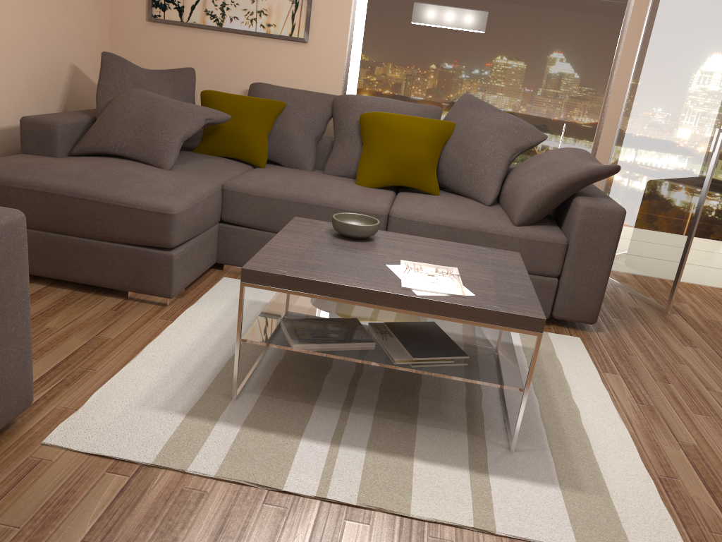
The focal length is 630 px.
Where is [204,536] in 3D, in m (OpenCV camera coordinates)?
(-0.44, 0.75, 1.78)

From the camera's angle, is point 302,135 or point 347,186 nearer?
point 347,186

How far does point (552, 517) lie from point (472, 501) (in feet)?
0.87

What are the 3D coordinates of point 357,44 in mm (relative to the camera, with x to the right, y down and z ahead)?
(-29, -1715, 4746)

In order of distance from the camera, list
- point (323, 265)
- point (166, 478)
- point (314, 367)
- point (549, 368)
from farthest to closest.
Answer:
point (549, 368)
point (314, 367)
point (323, 265)
point (166, 478)

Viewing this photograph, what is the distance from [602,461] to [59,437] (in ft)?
6.47

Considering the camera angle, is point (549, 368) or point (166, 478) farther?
point (549, 368)

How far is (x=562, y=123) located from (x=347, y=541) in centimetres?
380

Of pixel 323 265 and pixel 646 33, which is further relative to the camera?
pixel 646 33

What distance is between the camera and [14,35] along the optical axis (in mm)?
3865

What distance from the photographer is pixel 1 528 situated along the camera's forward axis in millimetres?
1713

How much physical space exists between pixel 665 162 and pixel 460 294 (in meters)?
2.69

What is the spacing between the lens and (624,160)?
4591mm

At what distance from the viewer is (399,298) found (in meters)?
2.25

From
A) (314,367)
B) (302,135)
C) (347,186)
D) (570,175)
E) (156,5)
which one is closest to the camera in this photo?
(314,367)

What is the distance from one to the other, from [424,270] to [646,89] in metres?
2.87

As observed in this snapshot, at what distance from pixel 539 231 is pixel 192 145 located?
240 cm

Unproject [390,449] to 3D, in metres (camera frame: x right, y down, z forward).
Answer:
(0.11, 0.65, 2.29)

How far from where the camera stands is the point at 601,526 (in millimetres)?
2033

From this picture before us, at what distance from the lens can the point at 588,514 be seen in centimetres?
208

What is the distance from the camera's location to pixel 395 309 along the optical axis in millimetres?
2262

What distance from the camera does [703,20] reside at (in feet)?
13.0

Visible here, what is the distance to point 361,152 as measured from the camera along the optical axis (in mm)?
4226
